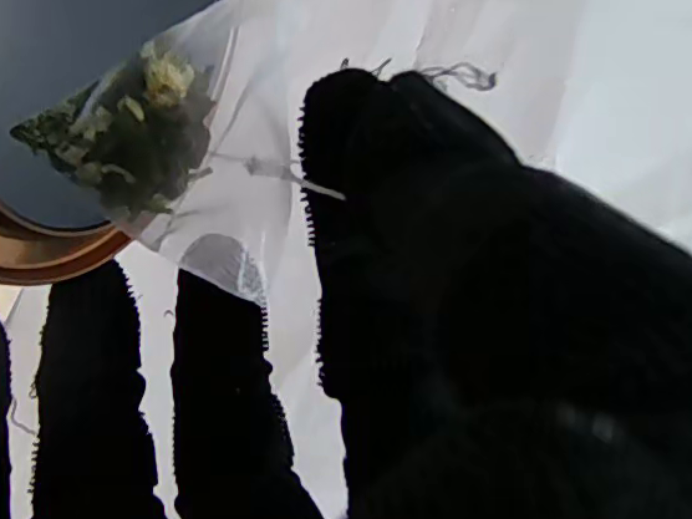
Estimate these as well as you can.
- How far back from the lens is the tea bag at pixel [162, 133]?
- ~0.097 metres
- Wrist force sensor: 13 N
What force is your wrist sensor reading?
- 13 N
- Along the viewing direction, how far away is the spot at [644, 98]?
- ~0.332 metres
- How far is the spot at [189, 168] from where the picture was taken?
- ~0.099 metres
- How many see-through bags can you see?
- One
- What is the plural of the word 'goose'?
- Geese
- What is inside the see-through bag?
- Green leaves and a pale yellow flower
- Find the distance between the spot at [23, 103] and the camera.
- ~0.088 metres
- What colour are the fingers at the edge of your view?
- The fingers are black.
